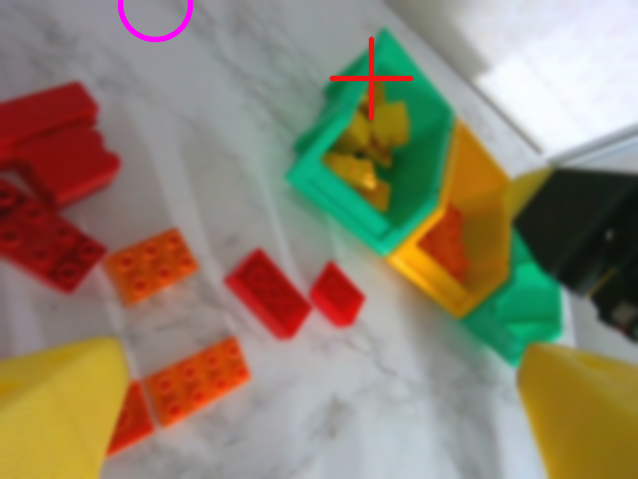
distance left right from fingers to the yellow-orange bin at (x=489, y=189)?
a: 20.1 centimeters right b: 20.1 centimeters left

a: 20.1 centimeters right

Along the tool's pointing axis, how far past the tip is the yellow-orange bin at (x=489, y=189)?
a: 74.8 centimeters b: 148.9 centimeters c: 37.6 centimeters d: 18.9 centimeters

c: 37.6 centimeters

